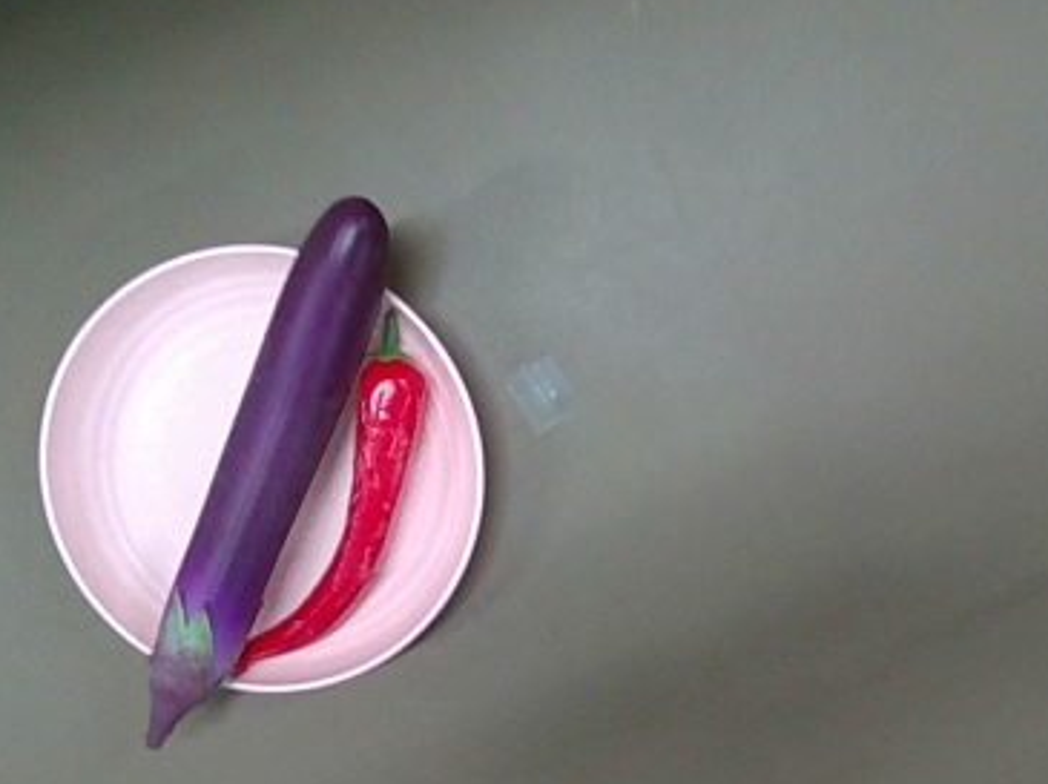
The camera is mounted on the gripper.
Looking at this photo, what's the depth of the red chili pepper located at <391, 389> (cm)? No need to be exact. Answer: 48
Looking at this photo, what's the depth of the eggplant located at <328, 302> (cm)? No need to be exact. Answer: 45
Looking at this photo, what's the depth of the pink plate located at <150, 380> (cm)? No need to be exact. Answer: 50
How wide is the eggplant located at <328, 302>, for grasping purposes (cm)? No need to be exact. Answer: 4
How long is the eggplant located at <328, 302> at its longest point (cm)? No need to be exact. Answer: 24
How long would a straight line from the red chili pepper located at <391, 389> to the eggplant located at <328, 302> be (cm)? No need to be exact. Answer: 5
